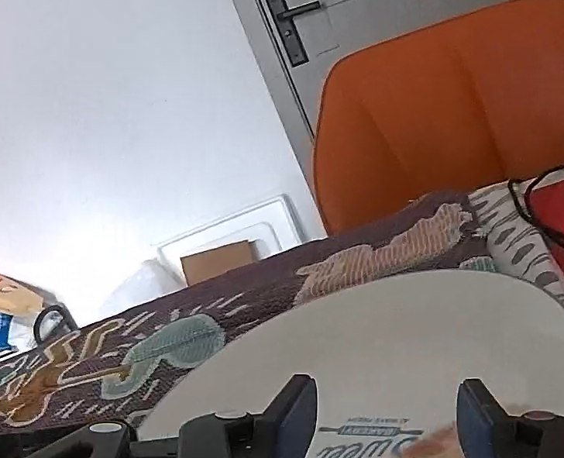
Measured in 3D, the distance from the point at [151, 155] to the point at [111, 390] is 145.8 cm.
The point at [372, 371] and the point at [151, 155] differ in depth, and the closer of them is the point at [372, 371].
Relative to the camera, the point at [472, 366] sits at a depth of 23.8 cm.
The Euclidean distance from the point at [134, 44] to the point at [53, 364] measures 138.3 cm.
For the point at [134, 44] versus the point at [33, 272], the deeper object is the point at [33, 272].
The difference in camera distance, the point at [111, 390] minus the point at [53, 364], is -11.5 cm.
